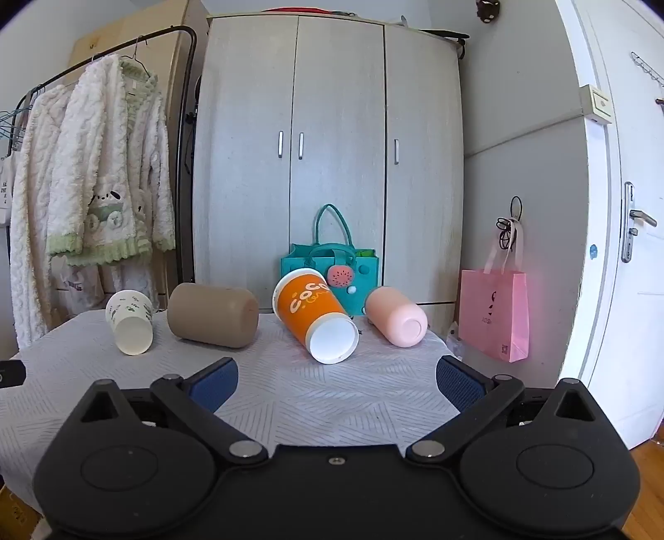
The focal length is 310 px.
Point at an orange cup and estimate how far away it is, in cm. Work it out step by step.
Location: (305, 304)
Edges: (292, 332), (338, 301)
Span in the image = sqrt((338 - 292)**2 + (332 - 301)**2) = 55 px
Actual span ~ 6.7 cm
Distance from the camera = focal length * actual span / span in the image = 310 * 6.7 / 55 = 37.8 cm
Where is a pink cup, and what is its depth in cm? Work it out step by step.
Location: (399, 319)
Edges: (381, 331), (411, 301)
Span in the image = sqrt((411 - 381)**2 + (331 - 301)**2) = 42 px
Actual span ~ 5.5 cm
Distance from the camera = focal length * actual span / span in the image = 310 * 5.5 / 42 = 40.6 cm
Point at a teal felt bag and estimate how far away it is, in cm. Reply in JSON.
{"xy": [360, 280], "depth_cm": 93.0}
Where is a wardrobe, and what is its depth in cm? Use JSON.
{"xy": [314, 111], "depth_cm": 97.5}
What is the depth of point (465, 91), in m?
1.052
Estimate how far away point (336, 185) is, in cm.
105.5
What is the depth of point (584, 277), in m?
0.572
